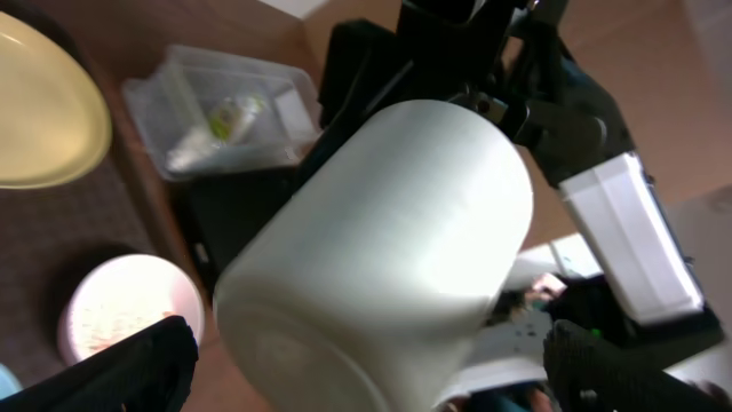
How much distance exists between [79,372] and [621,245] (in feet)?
0.987

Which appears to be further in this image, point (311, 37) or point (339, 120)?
point (311, 37)

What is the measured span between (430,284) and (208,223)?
432 mm

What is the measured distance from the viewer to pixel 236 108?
1.898 ft

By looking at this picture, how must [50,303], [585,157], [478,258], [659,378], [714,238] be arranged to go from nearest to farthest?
1. [659,378]
2. [478,258]
3. [585,157]
4. [50,303]
5. [714,238]

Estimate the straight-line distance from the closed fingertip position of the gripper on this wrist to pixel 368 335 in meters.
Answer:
0.024

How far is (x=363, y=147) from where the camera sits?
108 mm

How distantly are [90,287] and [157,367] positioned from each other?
1.012ft

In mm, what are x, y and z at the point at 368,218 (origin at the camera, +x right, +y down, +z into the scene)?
(0, 3, 86)

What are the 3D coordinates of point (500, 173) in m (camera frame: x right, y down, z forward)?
(0.038, -0.010, 0.108)

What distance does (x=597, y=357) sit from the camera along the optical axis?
0.075 meters

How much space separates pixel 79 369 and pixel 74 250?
367mm

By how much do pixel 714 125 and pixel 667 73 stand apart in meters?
0.135

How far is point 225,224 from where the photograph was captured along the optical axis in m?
0.484

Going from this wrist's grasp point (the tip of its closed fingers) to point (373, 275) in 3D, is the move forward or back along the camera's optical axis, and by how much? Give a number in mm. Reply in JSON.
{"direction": "back", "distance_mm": 17}

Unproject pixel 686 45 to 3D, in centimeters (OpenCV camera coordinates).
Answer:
(62.8, -31.8, 72.7)

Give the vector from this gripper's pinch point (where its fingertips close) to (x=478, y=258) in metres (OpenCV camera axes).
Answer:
(0.029, -0.020, 0.000)

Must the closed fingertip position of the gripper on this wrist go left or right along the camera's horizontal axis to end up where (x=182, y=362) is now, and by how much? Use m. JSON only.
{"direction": "left", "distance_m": 0.047}

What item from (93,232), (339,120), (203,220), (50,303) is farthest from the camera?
(203,220)

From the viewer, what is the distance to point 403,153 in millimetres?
102

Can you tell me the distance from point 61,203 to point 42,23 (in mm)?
210

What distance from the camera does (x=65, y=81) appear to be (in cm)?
39.0

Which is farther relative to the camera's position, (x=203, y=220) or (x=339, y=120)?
(x=203, y=220)

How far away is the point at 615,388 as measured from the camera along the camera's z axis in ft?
0.229

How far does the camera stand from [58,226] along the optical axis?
346mm

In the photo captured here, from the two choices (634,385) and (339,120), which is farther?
(339,120)

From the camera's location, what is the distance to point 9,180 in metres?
0.324
